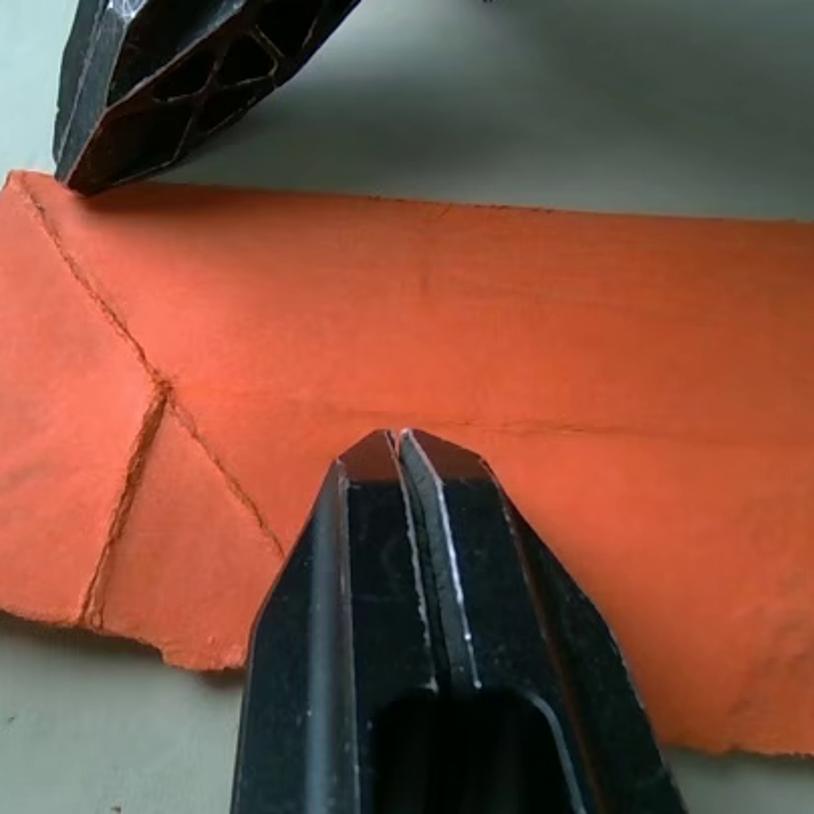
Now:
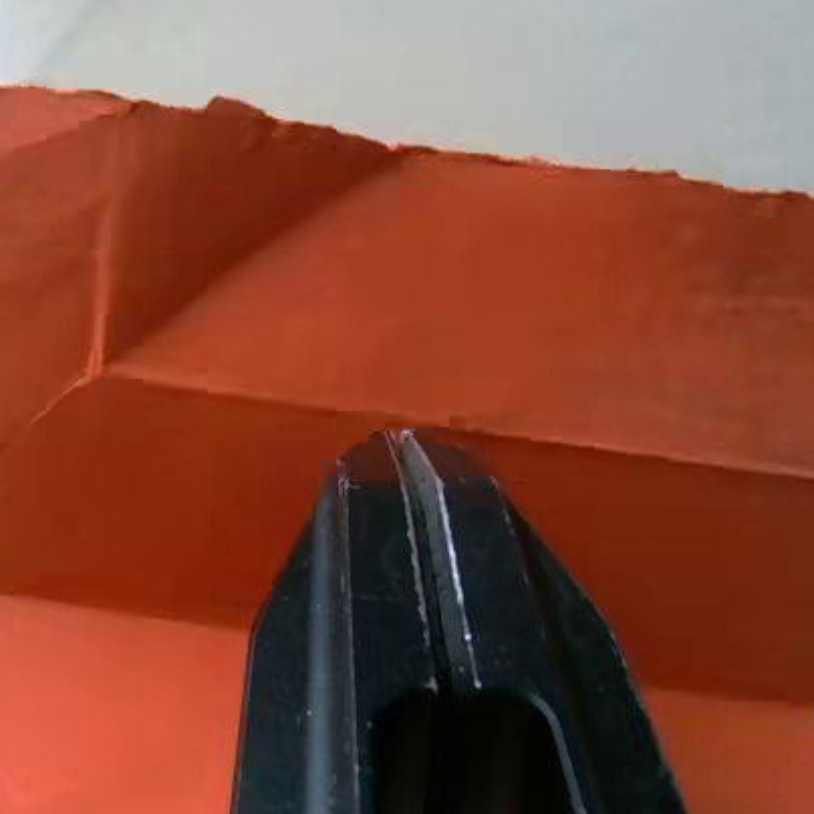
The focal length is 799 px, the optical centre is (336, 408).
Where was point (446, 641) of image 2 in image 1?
on the gripper
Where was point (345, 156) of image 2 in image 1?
moved
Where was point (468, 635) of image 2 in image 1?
on the gripper
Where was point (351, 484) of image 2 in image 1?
on the gripper
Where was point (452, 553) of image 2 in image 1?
on the gripper
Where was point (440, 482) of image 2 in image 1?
on the gripper
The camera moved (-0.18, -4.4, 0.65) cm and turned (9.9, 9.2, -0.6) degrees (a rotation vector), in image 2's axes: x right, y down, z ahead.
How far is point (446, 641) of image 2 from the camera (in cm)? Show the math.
Match in image 1: it moves with the camera, so can't triangulate
Estimated depth ≈ 6.1 cm
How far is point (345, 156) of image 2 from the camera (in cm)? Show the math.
Match in image 1: it moved, so can't triangulate
Estimated depth ≈ 11.4 cm
